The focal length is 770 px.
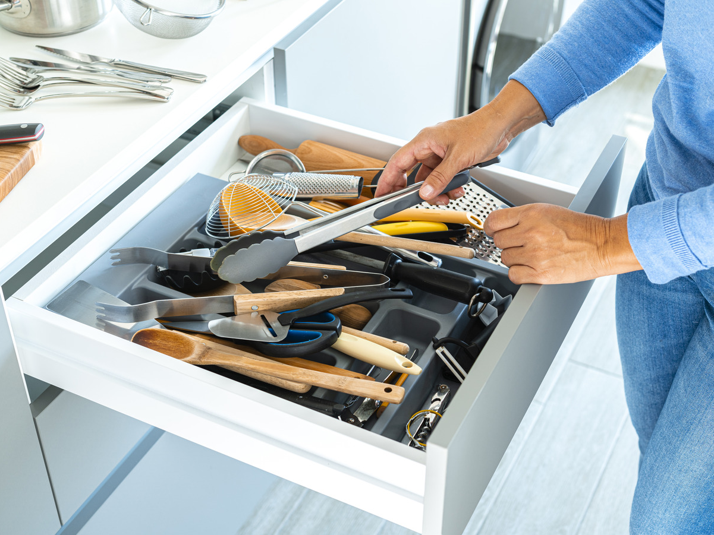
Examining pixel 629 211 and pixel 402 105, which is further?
pixel 402 105

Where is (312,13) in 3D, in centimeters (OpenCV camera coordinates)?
(-7, -40, 122)

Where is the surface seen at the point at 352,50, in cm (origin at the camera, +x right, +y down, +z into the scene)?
(-1, -39, 138)

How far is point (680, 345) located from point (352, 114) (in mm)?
778

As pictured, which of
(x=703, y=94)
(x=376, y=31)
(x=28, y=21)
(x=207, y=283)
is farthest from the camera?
(x=376, y=31)

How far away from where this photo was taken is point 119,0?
105cm

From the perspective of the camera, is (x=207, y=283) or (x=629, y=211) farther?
(x=207, y=283)

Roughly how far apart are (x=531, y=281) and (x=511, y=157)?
1.48 meters

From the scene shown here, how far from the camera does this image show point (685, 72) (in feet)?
2.47

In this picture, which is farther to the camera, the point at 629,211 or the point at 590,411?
the point at 590,411

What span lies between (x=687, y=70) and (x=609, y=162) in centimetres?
24

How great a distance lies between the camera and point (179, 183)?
1032 mm

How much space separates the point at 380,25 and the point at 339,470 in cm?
99

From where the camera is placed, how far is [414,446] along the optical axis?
0.77m

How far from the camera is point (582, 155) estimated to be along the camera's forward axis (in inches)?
97.0

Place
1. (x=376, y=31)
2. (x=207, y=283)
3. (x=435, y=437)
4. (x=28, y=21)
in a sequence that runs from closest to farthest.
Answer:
(x=435, y=437) < (x=207, y=283) < (x=28, y=21) < (x=376, y=31)

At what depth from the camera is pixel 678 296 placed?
0.92 meters

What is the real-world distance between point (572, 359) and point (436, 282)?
41.0 inches

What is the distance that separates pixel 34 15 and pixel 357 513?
39.8 inches

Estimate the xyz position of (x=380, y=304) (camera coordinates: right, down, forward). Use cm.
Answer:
(3, 4, 89)

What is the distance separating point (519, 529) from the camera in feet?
4.77

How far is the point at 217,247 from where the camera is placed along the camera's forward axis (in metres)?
0.94

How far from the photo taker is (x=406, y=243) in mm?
900
